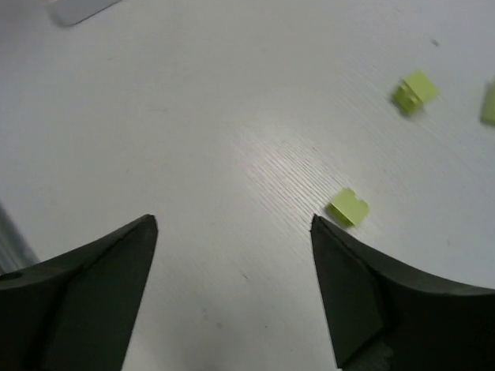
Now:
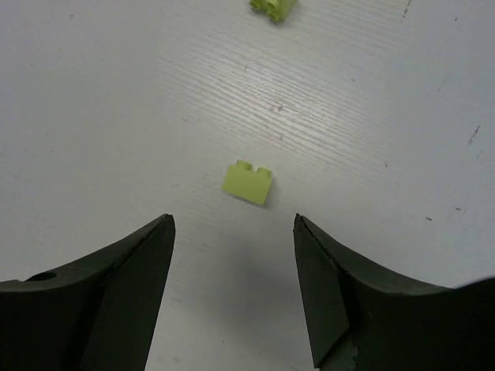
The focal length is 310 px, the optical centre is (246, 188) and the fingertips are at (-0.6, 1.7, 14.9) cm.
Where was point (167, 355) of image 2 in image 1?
[212, 319]
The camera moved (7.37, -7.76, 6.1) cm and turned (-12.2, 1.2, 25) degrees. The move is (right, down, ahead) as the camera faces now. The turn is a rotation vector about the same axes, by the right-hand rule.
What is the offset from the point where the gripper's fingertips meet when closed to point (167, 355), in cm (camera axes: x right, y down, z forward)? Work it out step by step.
Same point in image 1: (212, 319)
Lens distortion: small
With the camera's turn undone = (212, 319) rotated by (12.2, -1.2, -25) degrees = (249, 252)
Parallax in y = 252 − 355 = -103 px
Pixels from centre = 252 − 188 = 64 px
Depth = (focal length × move down − pixels from centre × move ahead) / parallax = (310 × (-7.76) − 64 × 6.1) / (-103) = (-2405.6 − 390.4) / (-103) = -2796 / (-103) = 27.1 cm
Right of the camera ≈ -7.0 cm
Down from the camera ≈ 14.7 cm
Offset = (right, down, depth) − fingertips = (-7.0, 14.7, 27.1) − (-0.6, 1.7, 14.9) = (-6.4, 13.0, 12.2) cm
Between the fingers? no
